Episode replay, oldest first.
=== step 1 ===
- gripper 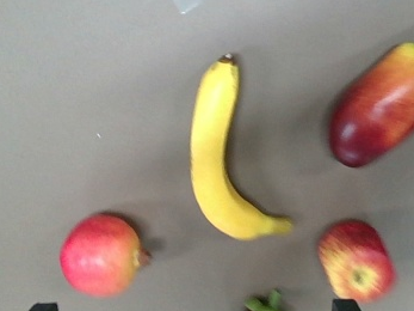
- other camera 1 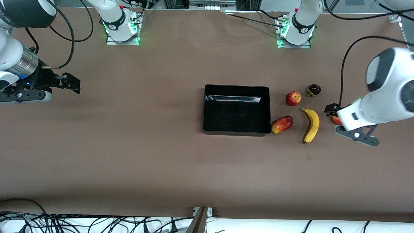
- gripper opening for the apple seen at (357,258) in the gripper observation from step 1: 2.4 in
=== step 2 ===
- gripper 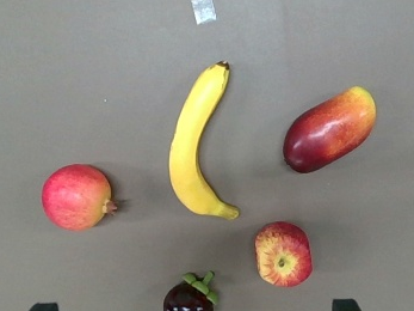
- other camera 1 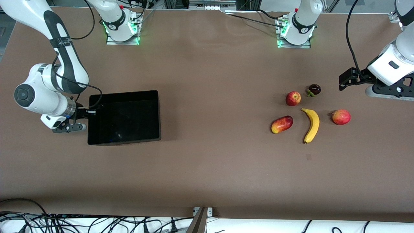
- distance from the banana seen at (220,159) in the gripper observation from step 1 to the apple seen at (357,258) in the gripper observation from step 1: 6.1 in
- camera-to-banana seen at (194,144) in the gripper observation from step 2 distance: 21.4 in
